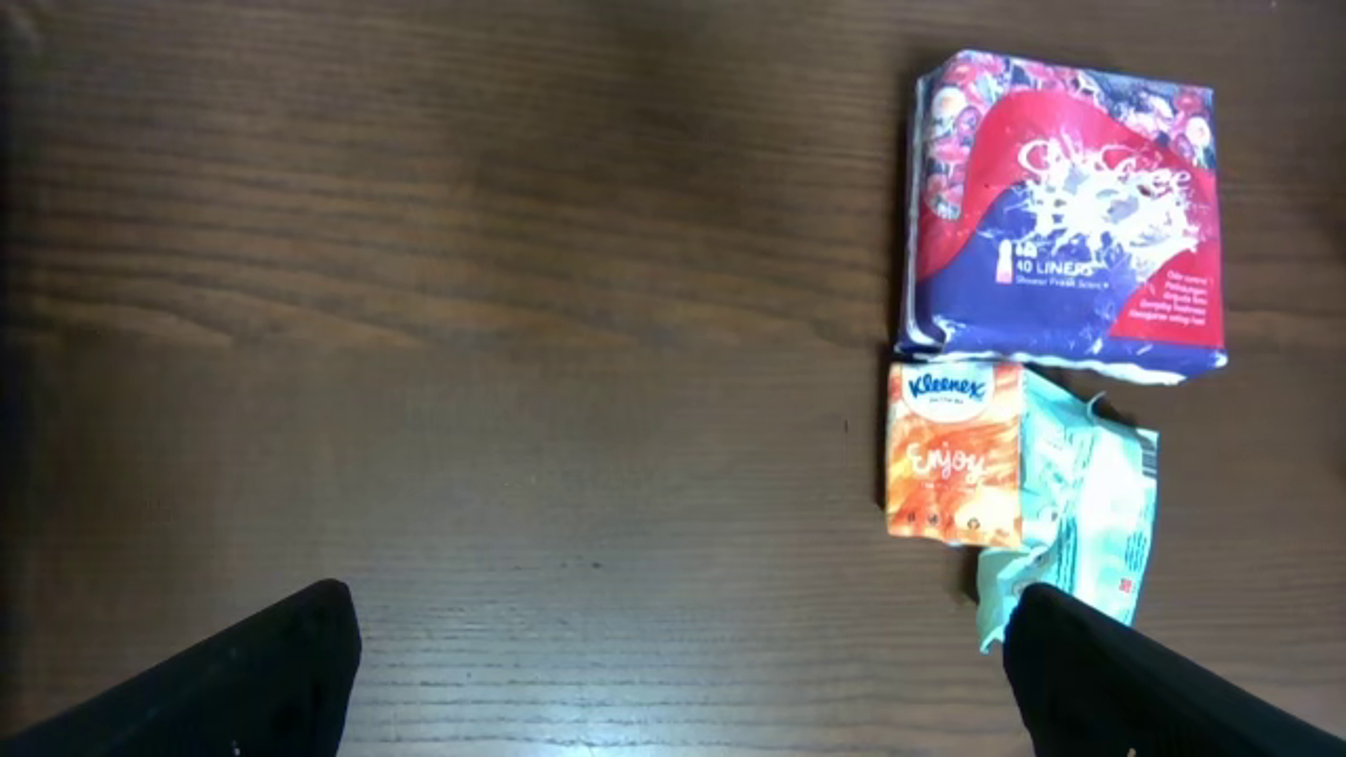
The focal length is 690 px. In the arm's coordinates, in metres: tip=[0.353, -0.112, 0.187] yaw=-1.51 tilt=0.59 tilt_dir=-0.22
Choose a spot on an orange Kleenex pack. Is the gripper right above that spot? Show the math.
Orange Kleenex pack: at (951, 446)
Going straight down, the gripper lands at: (590, 511)
Error right in the picture: about 0.144 m
Error up in the picture: about 0.028 m
Picture right, in the arm's axes = (cos(yaw), sin(yaw)) = (cos(-1.51), sin(-1.51)) = (0.061, -0.998)
Picture up, in the arm's axes = (-sin(yaw), cos(yaw)) = (0.998, 0.061)
Move = error right * picture right + error up * picture up = 0.144 * (0.061, -0.998) + 0.028 * (0.998, 0.061) = (0.037, -0.142) m
Target = tip + move = (0.353, -0.112) + (0.037, -0.142) = (0.390, -0.254) m
Distance to move = sqrt(0.037^2 + (-0.142)^2) = 0.147 m
Lined up (within 0.02 m)? 0.147 >= 0.02, so no
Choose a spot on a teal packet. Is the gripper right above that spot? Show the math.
Teal packet: at (1073, 516)
Going straight down, the gripper lands at: (590, 511)
Error right in the picture: about 0.199 m
Error up in the picture: about 0.000 m
Picture right, in the arm's axes = (cos(yaw), sin(yaw)) = (cos(-1.51), sin(-1.51)) = (0.061, -0.998)
Picture up, in the arm's axes = (-sin(yaw), cos(yaw)) = (0.998, 0.061)
Move = error right * picture right + error up * picture up = 0.199 * (0.061, -0.998) + 0.000 * (0.998, 0.061) = (0.012, -0.199) m
Target = tip + move = (0.353, -0.112) + (0.012, -0.199) = (0.365, -0.311) m
Distance to move = sqrt(0.012^2 + (-0.199)^2) = 0.199 m
Lined up (within 0.02 m)? 0.199 >= 0.02, so no
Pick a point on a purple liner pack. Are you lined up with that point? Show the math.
Purple liner pack: at (1056, 200)
Going straight down, the gripper lands at: (590, 511)
Error right in the picture: about 0.174 m
Error up in the picture: about 0.124 m
Picture right, in the arm's axes = (cos(yaw), sin(yaw)) = (cos(-1.51), sin(-1.51)) = (0.061, -0.998)
Picture up, in the arm's axes = (-sin(yaw), cos(yaw)) = (0.998, 0.061)
Move = error right * picture right + error up * picture up = 0.174 * (0.061, -0.998) + 0.124 * (0.998, 0.061) = (0.134, -0.166) m
Target = tip + move = (0.353, -0.112) + (0.134, -0.166) = (0.487, -0.278) m
Distance to move = sqrt(0.134^2 + (-0.166)^2) = 0.213 m
Lined up (within 0.02 m)? 0.213 >= 0.02, so no
